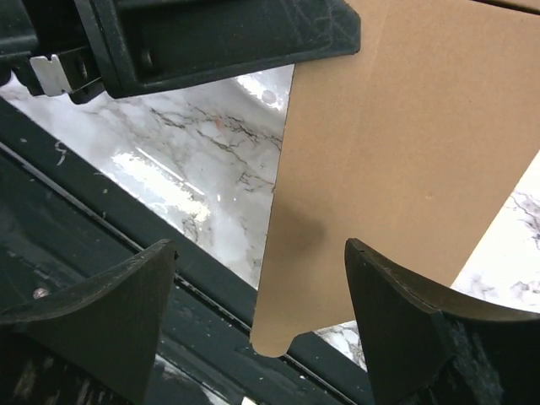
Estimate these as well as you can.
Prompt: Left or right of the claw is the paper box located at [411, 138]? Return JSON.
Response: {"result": "right"}

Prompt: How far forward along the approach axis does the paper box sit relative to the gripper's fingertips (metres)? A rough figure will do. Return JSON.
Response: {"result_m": 0.03}

